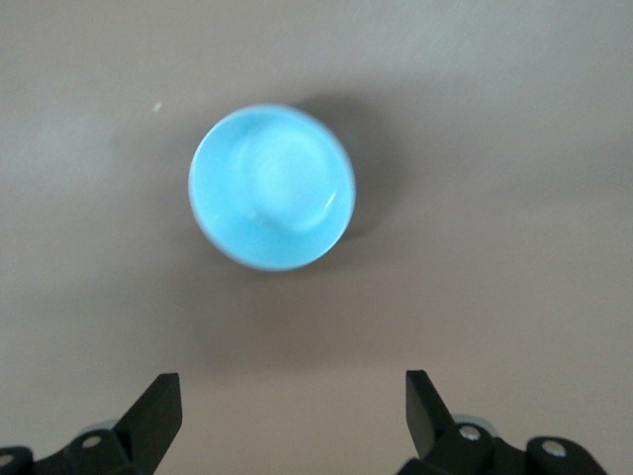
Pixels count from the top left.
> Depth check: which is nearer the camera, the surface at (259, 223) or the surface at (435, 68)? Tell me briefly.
the surface at (435, 68)
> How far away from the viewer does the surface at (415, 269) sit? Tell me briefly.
I'd say 32.9 cm.
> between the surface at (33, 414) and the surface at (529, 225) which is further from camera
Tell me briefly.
I'd go with the surface at (33, 414).
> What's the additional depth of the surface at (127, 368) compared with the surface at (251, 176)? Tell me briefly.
Roughly 9.9 cm.
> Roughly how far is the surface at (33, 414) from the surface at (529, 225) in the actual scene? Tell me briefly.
approx 59.1 cm
